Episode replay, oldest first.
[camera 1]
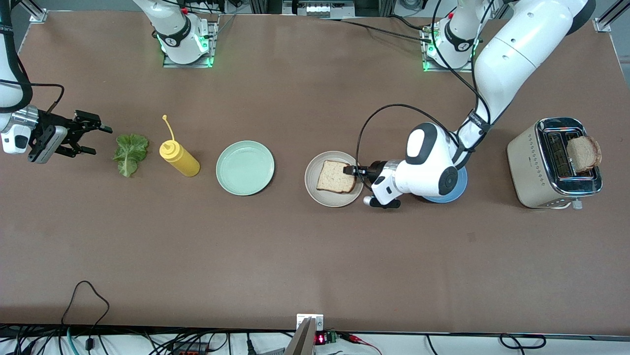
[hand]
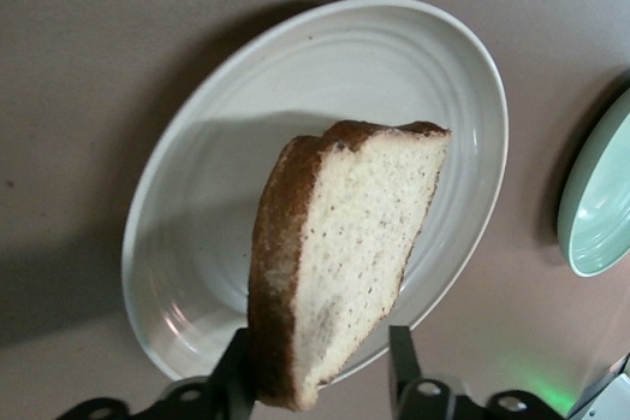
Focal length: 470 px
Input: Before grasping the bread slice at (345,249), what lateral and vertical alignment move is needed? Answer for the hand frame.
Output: Move 7 millimeters right and 40 millimeters up to align with the bread slice at (345,249).
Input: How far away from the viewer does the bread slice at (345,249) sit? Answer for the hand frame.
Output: Roughly 148 millimeters from the viewpoint.
